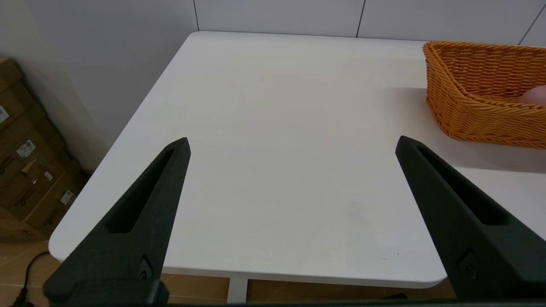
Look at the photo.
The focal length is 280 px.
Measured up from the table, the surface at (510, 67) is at 2.4 inches.
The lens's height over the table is 10.6 inches.
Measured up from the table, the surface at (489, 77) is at 1.6 inches.
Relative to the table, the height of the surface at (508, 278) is 8.2 inches.
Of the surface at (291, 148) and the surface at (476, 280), the surface at (291, 148) is lower.
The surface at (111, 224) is 7.9 inches above the table.
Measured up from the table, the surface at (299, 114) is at 0.0 inches.
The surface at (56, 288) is 8.1 inches above the table.
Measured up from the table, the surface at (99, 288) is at 8.2 inches.
